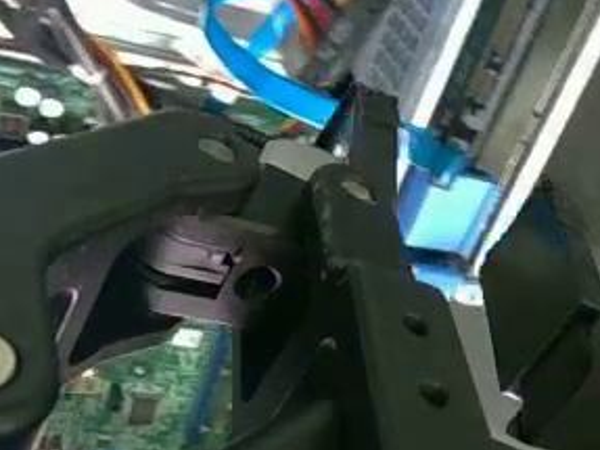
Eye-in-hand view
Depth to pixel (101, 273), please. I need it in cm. 9.7
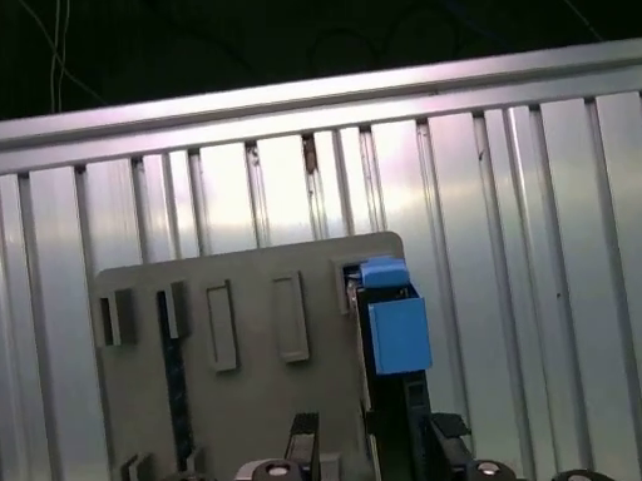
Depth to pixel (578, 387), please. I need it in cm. 33.3
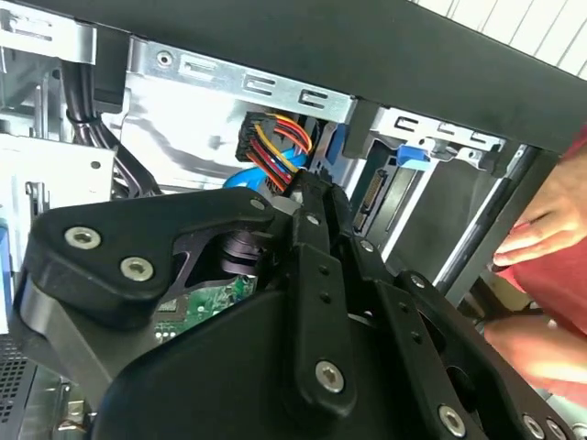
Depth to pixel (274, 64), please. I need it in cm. 12.7
